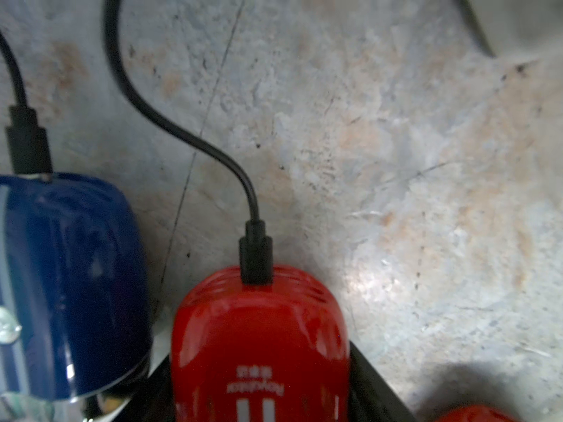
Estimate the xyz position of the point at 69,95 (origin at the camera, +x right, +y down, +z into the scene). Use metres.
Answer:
(-0.069, -0.035, 0.073)

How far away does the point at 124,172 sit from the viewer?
7.9cm

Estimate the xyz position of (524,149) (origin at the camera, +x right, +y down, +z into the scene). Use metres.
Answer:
(0.079, -0.019, 0.084)

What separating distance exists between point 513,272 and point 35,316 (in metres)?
0.15

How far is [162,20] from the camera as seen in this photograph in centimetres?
7.0

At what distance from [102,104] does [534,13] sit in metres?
0.12

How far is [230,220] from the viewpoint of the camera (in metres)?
0.08

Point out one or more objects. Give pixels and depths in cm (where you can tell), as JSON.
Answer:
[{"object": "red shaver", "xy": [259, 314]}, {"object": "blue shaver", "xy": [32, 285], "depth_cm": 5.5}]

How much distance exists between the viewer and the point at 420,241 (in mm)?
89

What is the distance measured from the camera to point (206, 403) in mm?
60

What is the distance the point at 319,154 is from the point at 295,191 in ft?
0.04

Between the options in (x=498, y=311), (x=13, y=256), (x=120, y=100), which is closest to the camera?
(x=13, y=256)

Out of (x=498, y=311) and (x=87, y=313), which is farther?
(x=498, y=311)

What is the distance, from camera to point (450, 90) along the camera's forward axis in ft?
0.26

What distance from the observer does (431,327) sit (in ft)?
0.32

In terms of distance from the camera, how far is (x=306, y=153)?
0.08 m

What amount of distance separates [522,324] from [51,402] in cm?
15.9

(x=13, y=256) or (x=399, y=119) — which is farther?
(x=399, y=119)
